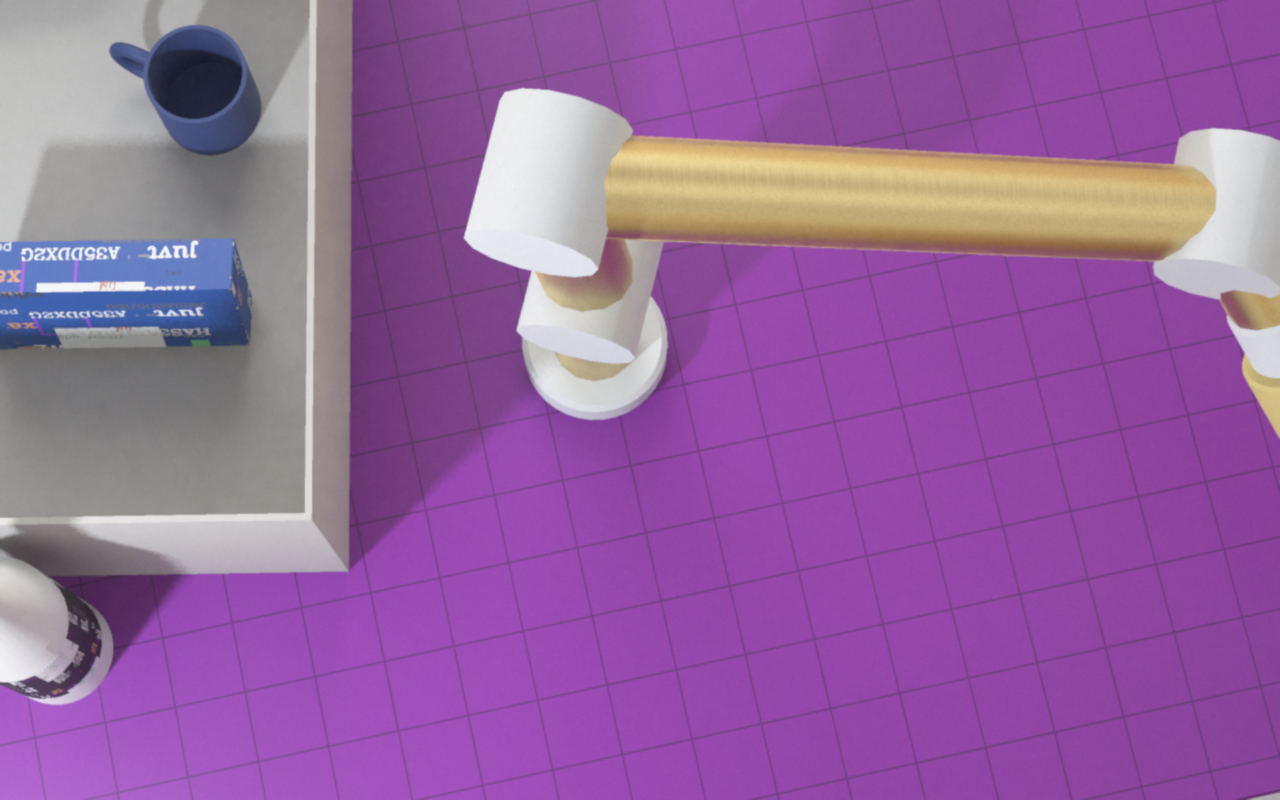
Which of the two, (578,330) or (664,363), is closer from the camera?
(578,330)

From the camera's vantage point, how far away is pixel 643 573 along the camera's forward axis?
186.4 cm

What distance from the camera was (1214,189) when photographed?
1.603 meters

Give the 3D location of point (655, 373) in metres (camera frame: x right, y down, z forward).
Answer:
(0.011, -0.019, 1.861)

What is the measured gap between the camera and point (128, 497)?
6.141ft

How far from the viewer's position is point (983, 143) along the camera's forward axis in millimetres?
1931

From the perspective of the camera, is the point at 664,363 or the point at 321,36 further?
the point at 664,363

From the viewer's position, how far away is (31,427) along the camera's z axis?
1882 millimetres

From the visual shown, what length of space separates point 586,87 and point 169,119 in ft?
0.999

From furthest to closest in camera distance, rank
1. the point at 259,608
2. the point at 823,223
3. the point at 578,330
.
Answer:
the point at 259,608 → the point at 578,330 → the point at 823,223

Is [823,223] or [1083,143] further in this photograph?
[1083,143]

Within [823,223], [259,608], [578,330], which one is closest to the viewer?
[823,223]

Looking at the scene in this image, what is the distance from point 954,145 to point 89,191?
2.069 ft

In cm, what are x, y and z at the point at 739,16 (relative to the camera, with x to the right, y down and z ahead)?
(7.3, -28.3, 195.1)

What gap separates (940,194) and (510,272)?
0.452 meters

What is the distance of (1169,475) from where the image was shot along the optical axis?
1.880 m

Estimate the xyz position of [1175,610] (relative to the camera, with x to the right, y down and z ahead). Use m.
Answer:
(0.377, 0.148, 1.860)

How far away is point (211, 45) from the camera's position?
1.898m

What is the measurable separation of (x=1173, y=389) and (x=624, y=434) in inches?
15.54

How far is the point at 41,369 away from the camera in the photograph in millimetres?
1891

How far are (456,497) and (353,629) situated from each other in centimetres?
11.8

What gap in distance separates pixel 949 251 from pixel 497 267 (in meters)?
0.441

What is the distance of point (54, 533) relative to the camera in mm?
1683
